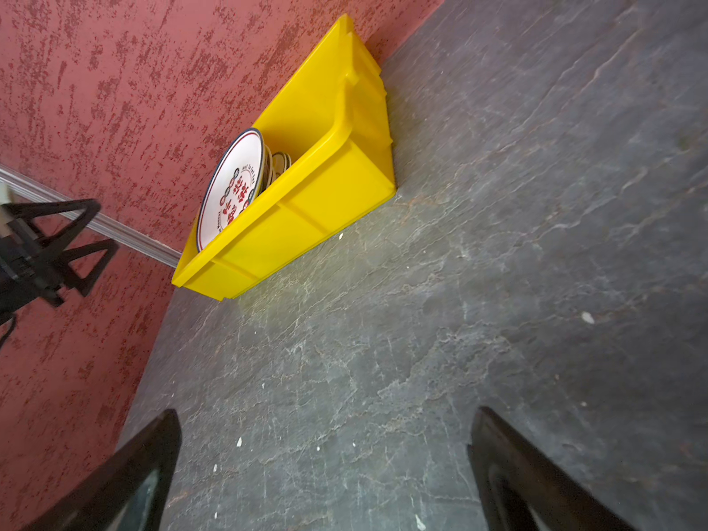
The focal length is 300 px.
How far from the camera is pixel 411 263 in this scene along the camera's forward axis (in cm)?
25.8

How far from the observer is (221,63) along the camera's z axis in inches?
18.80

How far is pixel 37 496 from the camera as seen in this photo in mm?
516

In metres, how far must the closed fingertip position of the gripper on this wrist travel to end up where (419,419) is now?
0.13

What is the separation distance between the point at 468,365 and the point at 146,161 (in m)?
0.74

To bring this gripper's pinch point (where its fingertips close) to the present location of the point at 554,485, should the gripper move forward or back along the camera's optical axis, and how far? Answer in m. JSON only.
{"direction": "back", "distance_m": 0.025}

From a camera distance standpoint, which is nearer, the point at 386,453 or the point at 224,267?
the point at 386,453

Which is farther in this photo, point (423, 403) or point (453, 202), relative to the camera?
point (453, 202)

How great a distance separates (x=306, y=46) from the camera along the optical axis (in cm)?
47.0

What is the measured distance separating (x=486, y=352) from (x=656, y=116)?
0.518ft

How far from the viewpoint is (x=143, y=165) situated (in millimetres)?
630

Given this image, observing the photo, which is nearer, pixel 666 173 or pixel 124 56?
pixel 666 173

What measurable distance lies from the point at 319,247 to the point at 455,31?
29.0 centimetres

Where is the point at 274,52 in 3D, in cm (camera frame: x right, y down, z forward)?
(-13.3, -32.9, 47.2)

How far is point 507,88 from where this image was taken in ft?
0.89

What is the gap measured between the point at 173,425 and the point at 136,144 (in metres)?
0.71

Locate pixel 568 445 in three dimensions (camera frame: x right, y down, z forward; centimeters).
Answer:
(9.9, 7.9, 15.4)

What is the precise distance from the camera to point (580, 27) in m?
0.25

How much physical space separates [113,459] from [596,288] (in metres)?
0.21

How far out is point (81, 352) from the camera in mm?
639

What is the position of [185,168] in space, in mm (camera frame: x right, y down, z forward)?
(-390, -209, 641)

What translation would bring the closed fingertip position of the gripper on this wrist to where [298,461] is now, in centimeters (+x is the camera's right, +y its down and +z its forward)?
(-3.7, 10.7, 15.7)

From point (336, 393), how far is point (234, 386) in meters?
0.18

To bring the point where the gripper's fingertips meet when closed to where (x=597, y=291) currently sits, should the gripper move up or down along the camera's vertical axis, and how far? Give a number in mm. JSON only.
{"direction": "up", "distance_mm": 36}

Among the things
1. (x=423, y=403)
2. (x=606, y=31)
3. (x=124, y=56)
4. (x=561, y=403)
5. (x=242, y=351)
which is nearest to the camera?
(x=561, y=403)

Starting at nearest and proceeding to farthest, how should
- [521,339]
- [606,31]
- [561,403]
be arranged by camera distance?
[561,403] → [521,339] → [606,31]

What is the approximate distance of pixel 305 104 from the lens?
1.487ft
